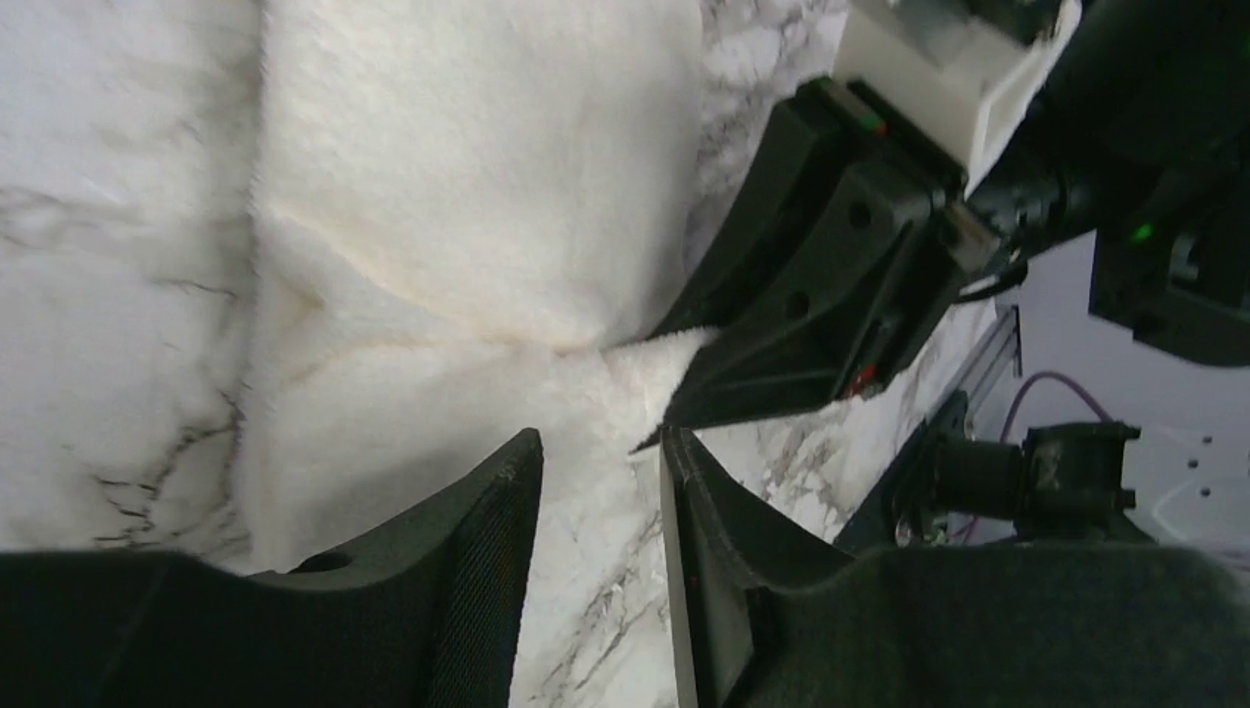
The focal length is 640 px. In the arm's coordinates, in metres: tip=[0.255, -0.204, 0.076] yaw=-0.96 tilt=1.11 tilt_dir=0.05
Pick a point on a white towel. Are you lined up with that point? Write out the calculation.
White towel: pixel (475, 173)
Spot straight below the gripper: (477, 425)
Error right in the image ≈ 0.000 m
Error up in the image ≈ 0.072 m
Image right, in the arm's axes = (cos(yaw), sin(yaw)) = (cos(-0.96), sin(-0.96)) = (0.574, -0.819)
Image up, in the arm's axes = (-sin(yaw), cos(yaw)) = (0.819, 0.574)
Move = error right * image right + error up * image up = 0.000 * (0.574, -0.819) + 0.072 * (0.819, 0.574) = (0.059, 0.041) m
Target = tip + move = (0.255, -0.204) + (0.059, 0.041) = (0.314, -0.163) m
Distance to move = sqrt(0.059^2 + 0.041^2) = 0.072 m
Lined up (within 0.02 m)? 0.072 >= 0.02, so no
